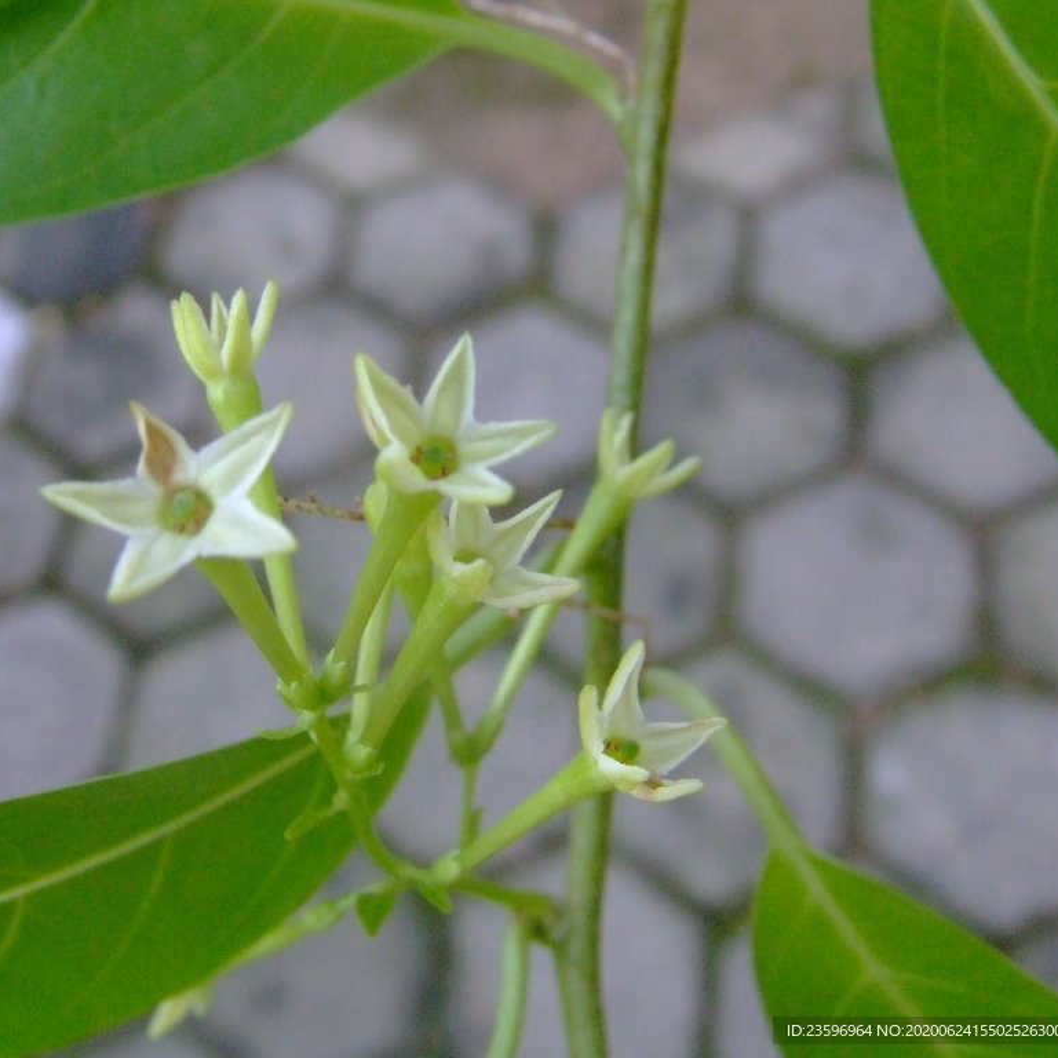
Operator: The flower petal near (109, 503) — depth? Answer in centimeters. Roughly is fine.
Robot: 12 cm.
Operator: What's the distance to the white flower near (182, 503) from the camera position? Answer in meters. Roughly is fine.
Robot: 0.12 m.
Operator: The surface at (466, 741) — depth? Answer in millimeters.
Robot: 152 mm.
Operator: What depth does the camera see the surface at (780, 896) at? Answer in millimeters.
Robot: 171 mm.
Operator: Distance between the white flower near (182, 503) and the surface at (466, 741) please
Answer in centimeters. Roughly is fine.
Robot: 4 cm.
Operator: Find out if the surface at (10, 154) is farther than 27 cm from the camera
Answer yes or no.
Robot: No.
